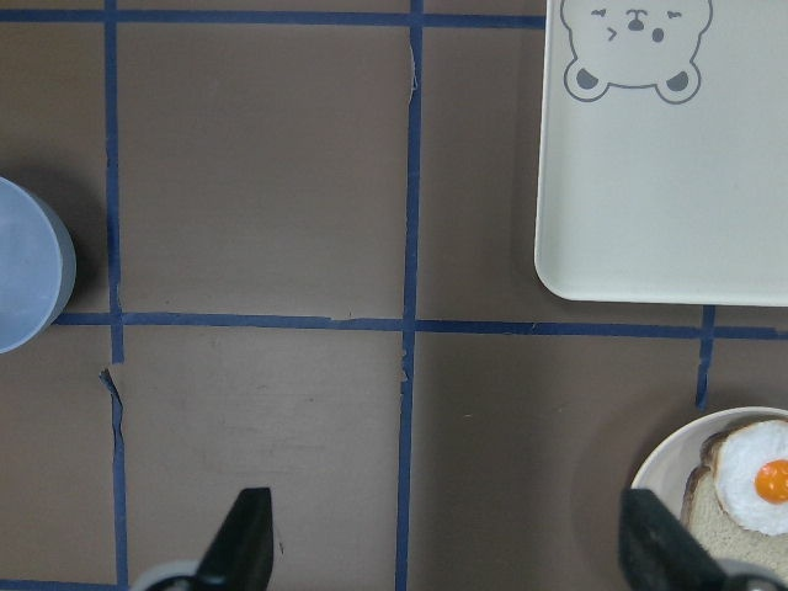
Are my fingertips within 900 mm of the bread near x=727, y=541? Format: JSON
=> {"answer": true}
